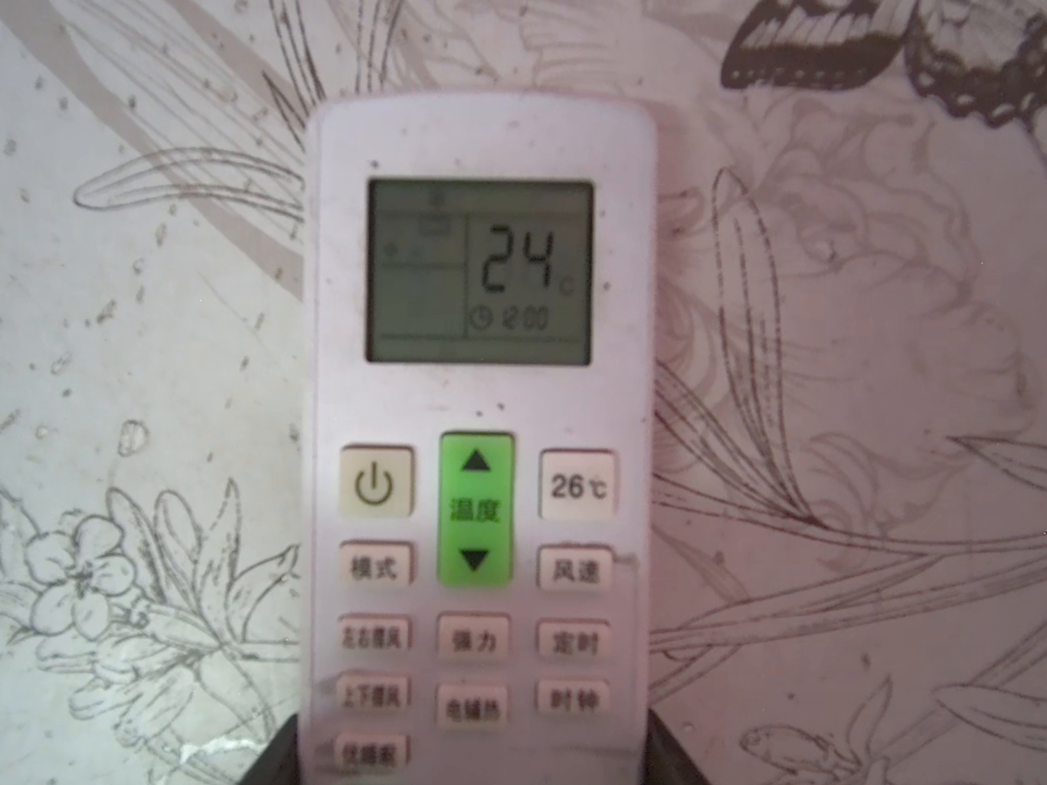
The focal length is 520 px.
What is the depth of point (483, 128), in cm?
8.0
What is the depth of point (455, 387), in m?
0.08
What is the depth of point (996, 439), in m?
0.10
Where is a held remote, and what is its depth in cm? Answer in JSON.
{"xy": [479, 400], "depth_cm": 8.0}
